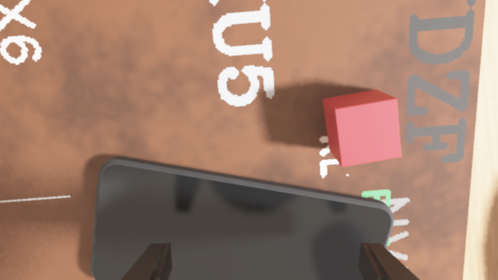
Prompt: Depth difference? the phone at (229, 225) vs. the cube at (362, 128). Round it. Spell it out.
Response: Three centimetres.

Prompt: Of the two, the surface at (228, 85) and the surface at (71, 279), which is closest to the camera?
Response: The surface at (228, 85).

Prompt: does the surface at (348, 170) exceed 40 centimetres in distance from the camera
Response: No.

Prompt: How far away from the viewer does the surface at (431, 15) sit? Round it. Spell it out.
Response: Eighteen centimetres.

